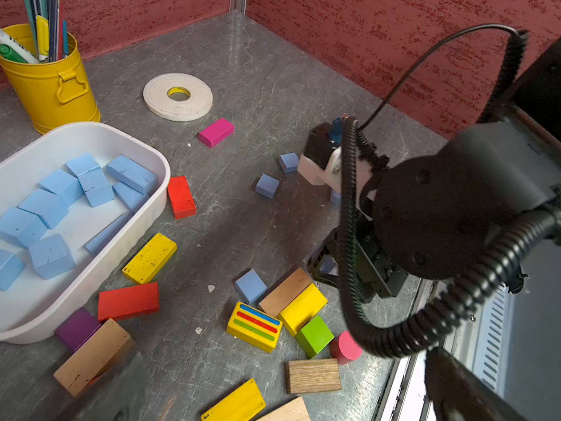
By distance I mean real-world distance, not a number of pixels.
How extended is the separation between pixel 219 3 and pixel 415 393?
90.4cm

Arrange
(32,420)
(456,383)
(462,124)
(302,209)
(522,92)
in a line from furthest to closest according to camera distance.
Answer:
(462,124) → (302,209) → (32,420) → (522,92) → (456,383)

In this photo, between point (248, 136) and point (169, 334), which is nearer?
point (169, 334)

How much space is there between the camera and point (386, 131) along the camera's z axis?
2.062 feet

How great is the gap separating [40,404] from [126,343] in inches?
3.33

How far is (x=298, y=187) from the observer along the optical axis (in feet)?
1.594

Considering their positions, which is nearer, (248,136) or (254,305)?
(254,305)

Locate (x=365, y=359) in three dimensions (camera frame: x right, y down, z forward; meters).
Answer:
(0.106, 0.173, 0.356)

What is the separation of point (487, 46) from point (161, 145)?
660mm

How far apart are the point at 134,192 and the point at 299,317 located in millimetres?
270

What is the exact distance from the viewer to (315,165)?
26.3 cm

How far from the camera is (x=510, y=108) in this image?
16.0cm

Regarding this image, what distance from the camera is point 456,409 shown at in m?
0.080

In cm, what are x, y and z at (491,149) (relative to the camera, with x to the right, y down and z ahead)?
(8.9, -2.4, 11.7)

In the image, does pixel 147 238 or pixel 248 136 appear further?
pixel 248 136

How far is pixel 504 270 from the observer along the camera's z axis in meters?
0.097

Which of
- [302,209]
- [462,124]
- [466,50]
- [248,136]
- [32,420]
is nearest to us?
[32,420]

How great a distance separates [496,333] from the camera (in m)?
0.413

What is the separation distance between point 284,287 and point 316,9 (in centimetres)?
67.2

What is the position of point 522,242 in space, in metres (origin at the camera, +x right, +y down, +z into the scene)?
(0.087, 0.010, 0.100)

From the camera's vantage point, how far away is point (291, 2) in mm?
734

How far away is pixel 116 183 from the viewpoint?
410mm

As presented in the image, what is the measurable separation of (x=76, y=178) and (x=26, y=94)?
12.8cm
